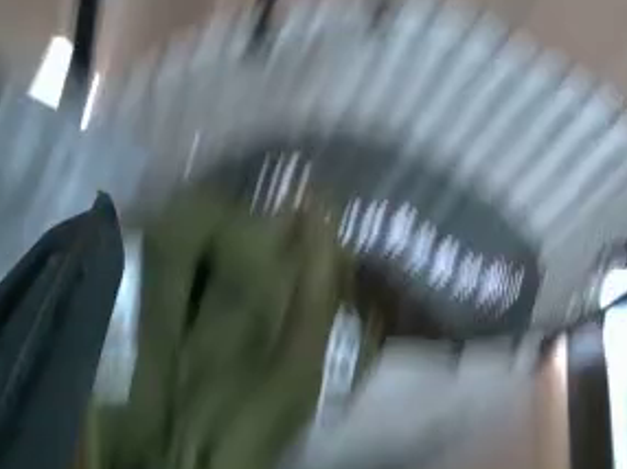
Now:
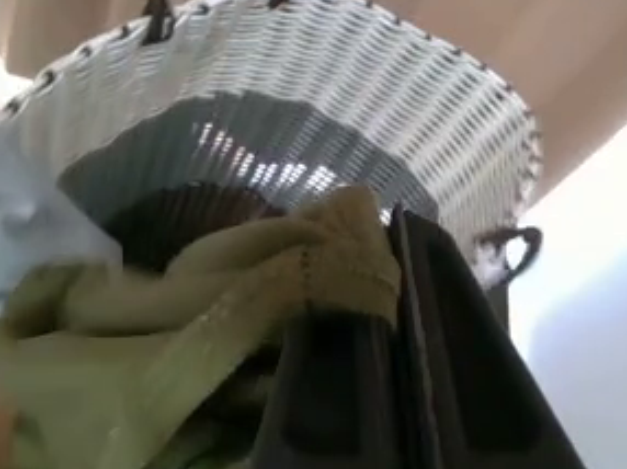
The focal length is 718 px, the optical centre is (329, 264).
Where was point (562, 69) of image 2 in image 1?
out of view
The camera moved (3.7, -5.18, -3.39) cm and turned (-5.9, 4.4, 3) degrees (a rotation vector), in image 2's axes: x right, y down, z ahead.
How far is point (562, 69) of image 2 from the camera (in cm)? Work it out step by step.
Same point in image 1: out of view, so can't triangulate
Depth ≈ 84.2 cm
